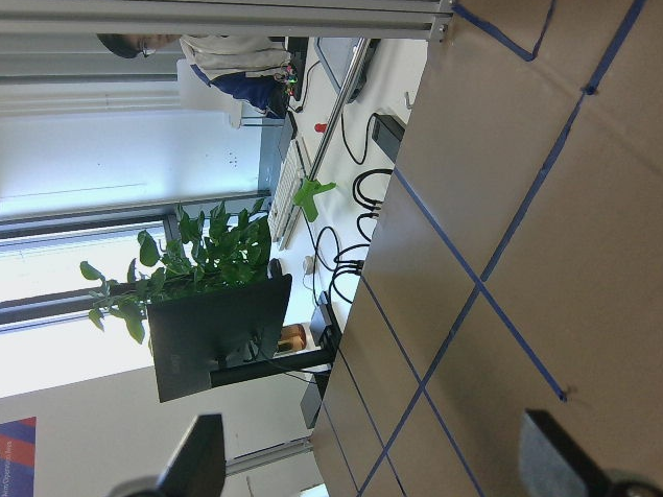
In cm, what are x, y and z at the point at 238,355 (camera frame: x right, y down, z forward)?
(-23.8, 27.4, 124.1)

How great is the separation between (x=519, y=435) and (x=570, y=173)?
1.031 feet

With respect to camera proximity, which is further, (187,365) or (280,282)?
(187,365)

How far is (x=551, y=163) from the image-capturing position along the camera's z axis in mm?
460

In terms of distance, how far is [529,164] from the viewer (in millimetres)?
485

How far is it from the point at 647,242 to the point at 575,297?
3.67 inches

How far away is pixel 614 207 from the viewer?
407 millimetres

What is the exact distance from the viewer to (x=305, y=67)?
118.7 centimetres

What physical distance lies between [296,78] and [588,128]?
3.084 feet

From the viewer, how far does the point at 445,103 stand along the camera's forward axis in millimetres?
596

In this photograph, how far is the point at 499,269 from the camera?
552mm

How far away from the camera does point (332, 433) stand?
1.227m

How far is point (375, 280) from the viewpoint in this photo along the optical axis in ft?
2.813

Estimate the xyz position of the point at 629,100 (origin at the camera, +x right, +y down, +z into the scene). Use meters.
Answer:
(0.237, -0.118, 0.380)

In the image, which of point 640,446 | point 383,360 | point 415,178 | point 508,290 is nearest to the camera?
point 640,446

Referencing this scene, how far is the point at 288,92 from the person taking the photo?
1304 millimetres

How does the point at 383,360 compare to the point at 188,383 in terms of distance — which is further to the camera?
the point at 188,383

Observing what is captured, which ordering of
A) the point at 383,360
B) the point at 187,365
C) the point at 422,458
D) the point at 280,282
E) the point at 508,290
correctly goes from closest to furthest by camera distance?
1. the point at 508,290
2. the point at 422,458
3. the point at 383,360
4. the point at 280,282
5. the point at 187,365

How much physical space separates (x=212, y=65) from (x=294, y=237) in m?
0.601

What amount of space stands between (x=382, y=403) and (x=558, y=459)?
829 millimetres

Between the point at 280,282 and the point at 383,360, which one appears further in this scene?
the point at 280,282

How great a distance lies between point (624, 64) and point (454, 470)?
1.912 feet

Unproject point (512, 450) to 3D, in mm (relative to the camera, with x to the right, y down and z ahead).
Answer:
(218, 244, 583)
